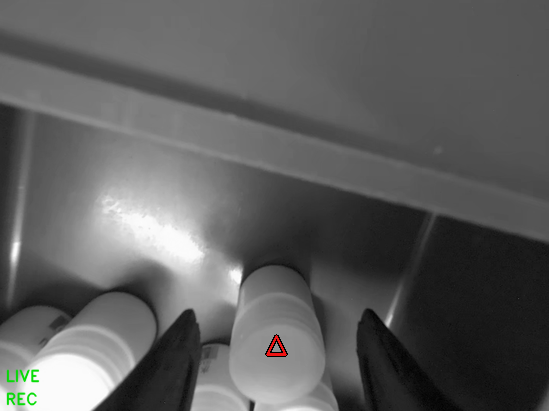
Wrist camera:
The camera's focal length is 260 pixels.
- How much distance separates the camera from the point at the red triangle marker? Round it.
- 0.09 meters
